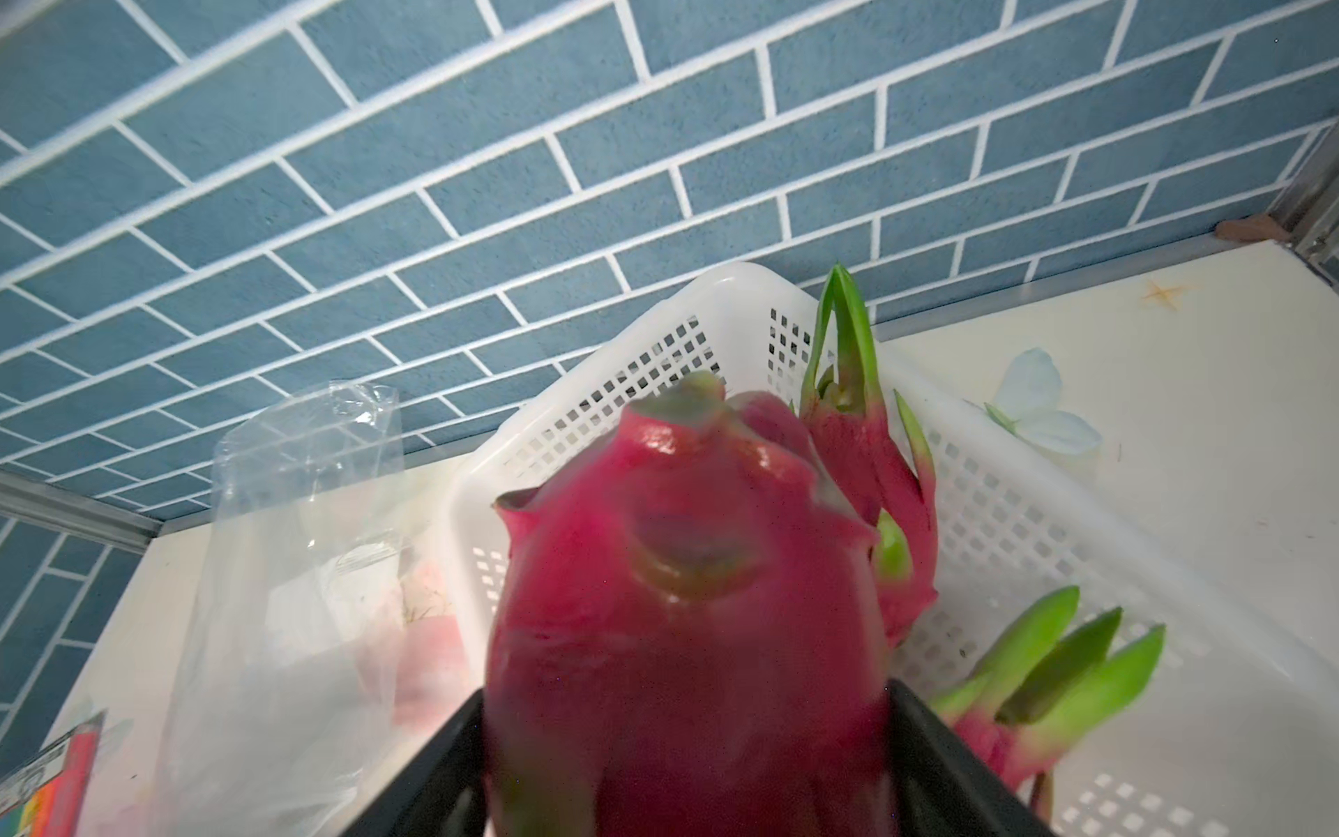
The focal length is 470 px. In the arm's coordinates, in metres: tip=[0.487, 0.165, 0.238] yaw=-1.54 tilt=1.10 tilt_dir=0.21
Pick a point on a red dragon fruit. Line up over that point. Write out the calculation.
Red dragon fruit: at (1043, 687)
Going straight down, the gripper lands at: (802, 756)
Offset right in the image ≈ 0.108 m
Offset up in the image ≈ 0.019 m
Image right, in the arm's axes = (cos(yaw), sin(yaw)) = (cos(-1.54), sin(-1.54)) = (0.031, -1.000)
Image up, in the arm's axes = (-sin(yaw), cos(yaw)) = (1.000, 0.031)
Move = offset right · image right + offset up · image up = 0.108 · (0.031, -1.000) + 0.019 · (1.000, 0.031) = (0.022, -0.107) m
Target = tip + move = (0.487, 0.165) + (0.022, -0.107) = (0.509, 0.058) m
Length of the move = √(0.022² + (-0.107)²) = 0.109 m
Lined up before moving (within 0.02 m)? 0.109 ≥ 0.02, so no
